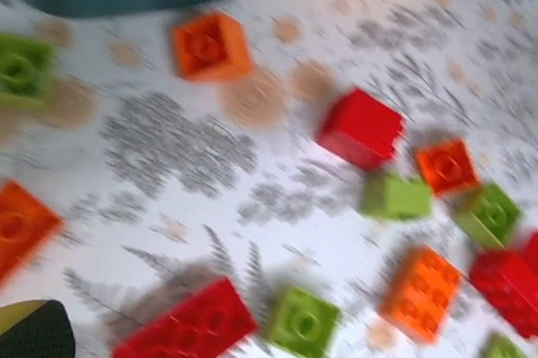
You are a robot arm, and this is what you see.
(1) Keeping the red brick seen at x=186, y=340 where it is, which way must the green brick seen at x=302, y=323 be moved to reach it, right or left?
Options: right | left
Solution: left
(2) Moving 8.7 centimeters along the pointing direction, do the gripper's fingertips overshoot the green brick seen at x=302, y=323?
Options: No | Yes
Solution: No
